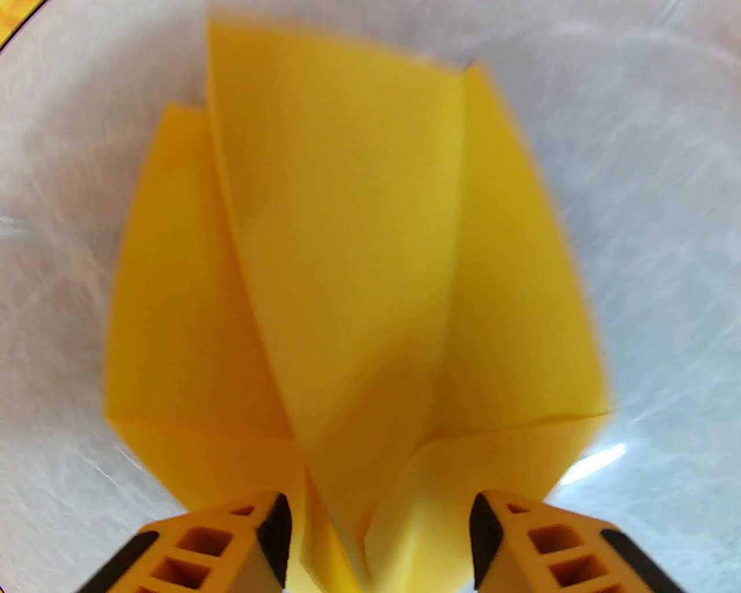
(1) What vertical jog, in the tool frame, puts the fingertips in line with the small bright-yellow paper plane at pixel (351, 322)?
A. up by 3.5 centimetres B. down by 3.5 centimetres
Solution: A. up by 3.5 centimetres
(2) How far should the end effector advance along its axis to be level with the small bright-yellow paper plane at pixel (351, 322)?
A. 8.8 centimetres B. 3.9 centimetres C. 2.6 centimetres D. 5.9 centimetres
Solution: C. 2.6 centimetres
